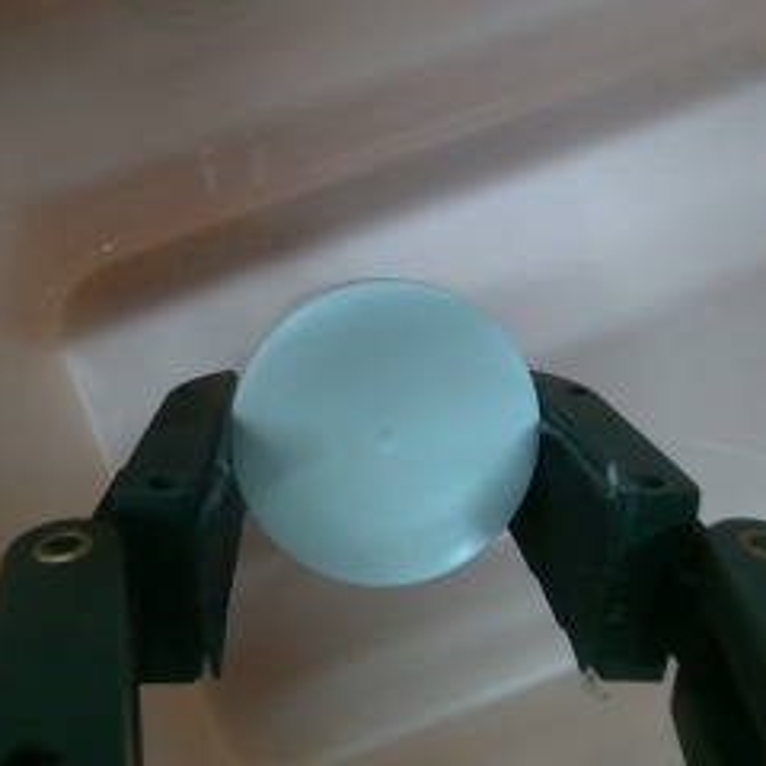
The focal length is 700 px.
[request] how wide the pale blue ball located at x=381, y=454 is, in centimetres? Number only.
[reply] 3.8
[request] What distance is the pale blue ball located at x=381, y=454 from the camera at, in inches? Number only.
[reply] 3.3
